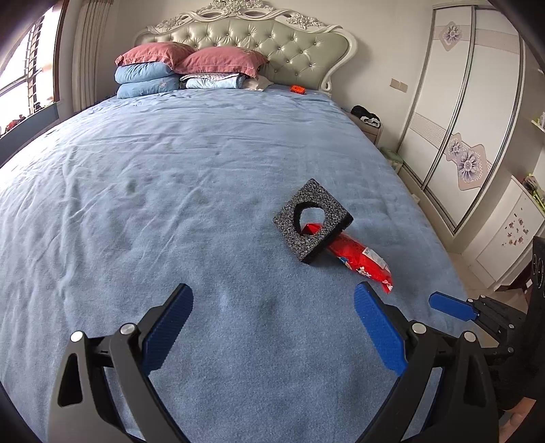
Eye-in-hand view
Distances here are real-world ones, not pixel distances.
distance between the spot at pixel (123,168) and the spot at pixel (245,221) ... 28.7 cm
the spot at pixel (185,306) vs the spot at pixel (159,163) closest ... The spot at pixel (185,306)
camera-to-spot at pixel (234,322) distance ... 15.8 cm
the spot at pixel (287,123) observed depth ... 59.7 cm
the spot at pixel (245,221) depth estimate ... 25.0 cm
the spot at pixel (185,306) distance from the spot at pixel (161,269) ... 10.4 cm
